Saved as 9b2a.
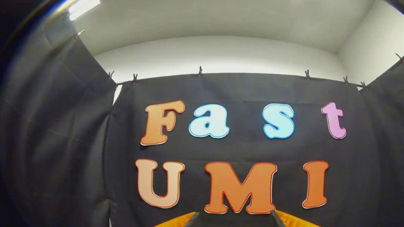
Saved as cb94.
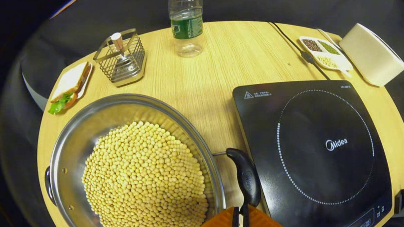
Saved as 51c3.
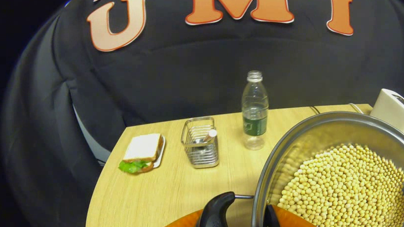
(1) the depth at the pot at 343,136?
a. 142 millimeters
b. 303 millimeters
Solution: a
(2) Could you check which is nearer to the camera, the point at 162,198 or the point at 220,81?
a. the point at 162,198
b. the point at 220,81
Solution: a
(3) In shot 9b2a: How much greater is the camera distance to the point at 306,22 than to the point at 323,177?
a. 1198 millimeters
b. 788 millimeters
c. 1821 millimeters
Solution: b
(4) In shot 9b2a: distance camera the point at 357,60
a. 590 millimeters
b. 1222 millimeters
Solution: b
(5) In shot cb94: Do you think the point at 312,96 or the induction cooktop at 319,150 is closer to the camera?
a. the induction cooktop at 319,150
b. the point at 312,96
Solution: a
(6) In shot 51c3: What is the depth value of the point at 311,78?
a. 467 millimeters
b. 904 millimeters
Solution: a
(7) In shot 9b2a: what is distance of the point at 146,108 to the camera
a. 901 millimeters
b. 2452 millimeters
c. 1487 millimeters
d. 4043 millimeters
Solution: a
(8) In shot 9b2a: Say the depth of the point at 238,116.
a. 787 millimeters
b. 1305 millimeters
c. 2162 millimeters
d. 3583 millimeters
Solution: a
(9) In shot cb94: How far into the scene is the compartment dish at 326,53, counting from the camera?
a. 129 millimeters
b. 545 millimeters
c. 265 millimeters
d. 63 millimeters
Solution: c
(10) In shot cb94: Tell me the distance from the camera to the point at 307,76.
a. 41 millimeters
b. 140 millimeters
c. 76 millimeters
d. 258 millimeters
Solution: d
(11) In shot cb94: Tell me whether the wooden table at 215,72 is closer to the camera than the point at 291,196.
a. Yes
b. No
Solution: b
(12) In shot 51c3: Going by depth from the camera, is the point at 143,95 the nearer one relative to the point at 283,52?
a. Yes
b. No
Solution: b
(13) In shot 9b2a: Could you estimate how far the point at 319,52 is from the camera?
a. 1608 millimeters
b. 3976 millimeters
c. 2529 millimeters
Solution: a
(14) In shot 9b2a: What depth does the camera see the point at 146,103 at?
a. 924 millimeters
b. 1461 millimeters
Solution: a
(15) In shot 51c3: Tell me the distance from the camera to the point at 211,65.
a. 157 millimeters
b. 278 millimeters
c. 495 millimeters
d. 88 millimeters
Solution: c
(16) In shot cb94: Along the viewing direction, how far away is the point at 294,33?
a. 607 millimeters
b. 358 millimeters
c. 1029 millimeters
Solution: b
